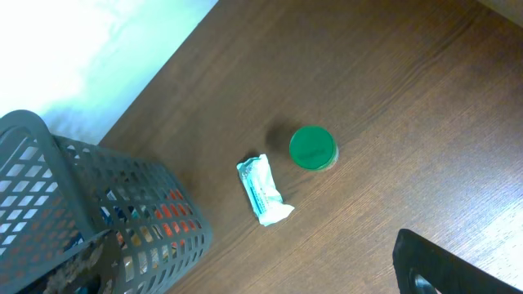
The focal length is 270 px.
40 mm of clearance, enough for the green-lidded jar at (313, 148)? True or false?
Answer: False.
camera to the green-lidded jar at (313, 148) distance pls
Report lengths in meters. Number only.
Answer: 0.389
